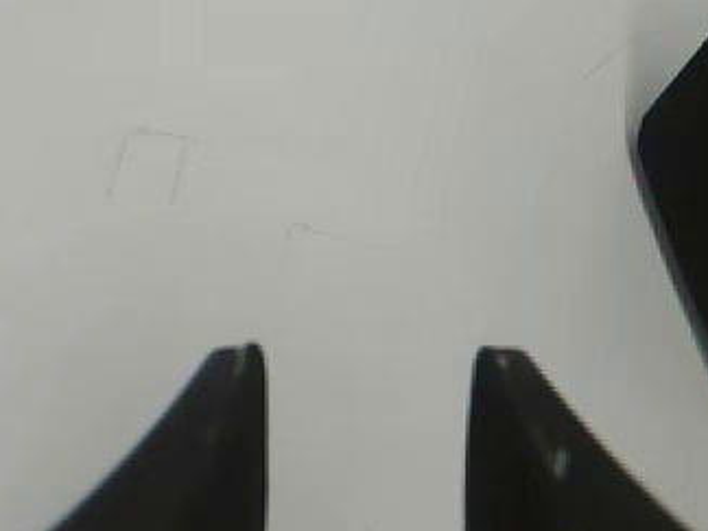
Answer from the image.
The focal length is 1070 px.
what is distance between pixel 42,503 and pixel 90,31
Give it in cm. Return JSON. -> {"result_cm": 21.7}
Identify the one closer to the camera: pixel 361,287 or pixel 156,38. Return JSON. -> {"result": "pixel 361,287"}
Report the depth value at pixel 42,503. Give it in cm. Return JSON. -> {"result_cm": 34.3}
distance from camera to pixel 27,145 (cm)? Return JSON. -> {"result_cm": 42.5}
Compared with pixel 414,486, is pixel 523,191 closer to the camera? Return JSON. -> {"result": false}
